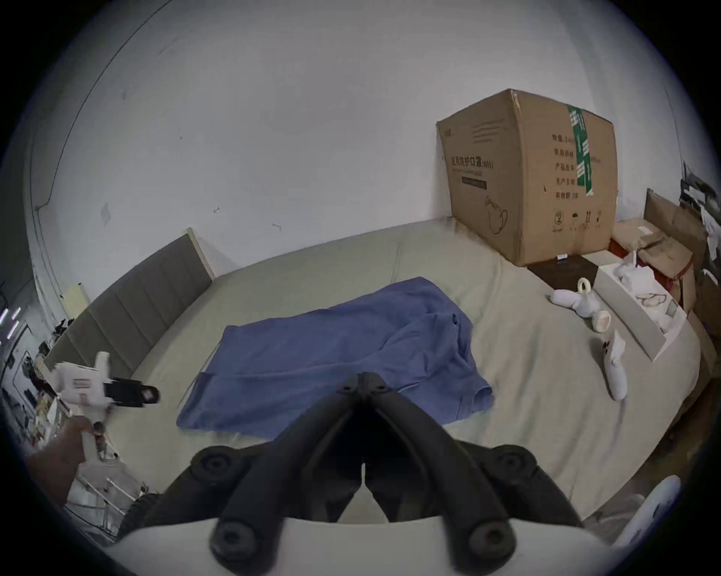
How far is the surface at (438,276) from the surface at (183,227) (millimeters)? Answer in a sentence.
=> The distance separating the surface at (438,276) and the surface at (183,227) is roughly 1519 millimeters.
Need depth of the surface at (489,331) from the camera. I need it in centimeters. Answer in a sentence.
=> The distance from the camera to the surface at (489,331) is 36.7 centimeters.
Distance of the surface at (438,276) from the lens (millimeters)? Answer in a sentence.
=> The z-distance from the camera to the surface at (438,276) is 572 millimeters.
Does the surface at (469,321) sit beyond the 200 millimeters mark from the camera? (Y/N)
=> Y.
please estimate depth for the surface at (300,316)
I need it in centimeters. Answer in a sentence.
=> The distance from the camera to the surface at (300,316) is 57.1 centimeters.
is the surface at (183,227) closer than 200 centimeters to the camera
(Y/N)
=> Y.
